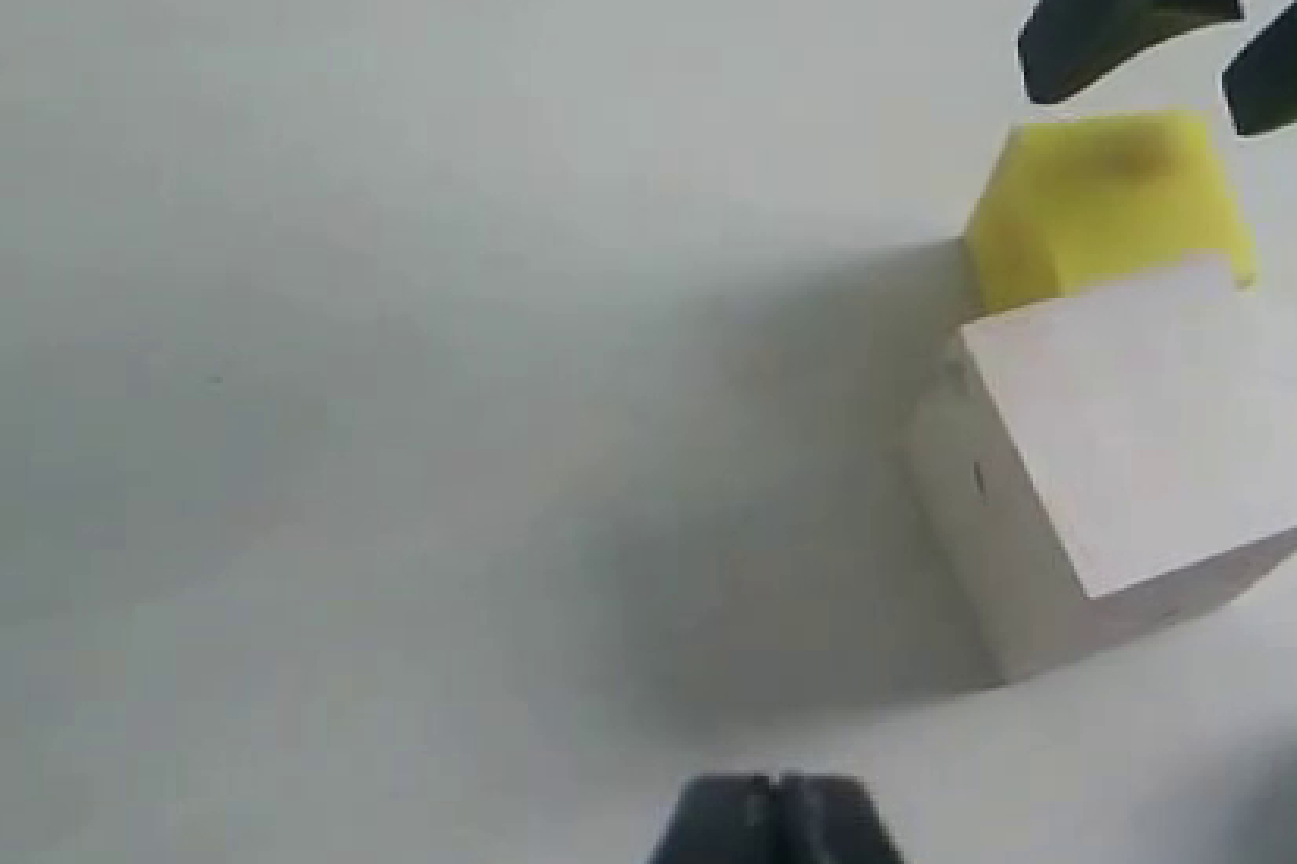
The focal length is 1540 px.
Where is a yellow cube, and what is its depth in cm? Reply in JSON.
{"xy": [1097, 202], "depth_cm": 45.0}
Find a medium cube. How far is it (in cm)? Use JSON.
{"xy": [1116, 447], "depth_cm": 39.8}
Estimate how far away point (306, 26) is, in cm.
51.6
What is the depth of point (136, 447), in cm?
44.9
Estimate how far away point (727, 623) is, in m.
0.45
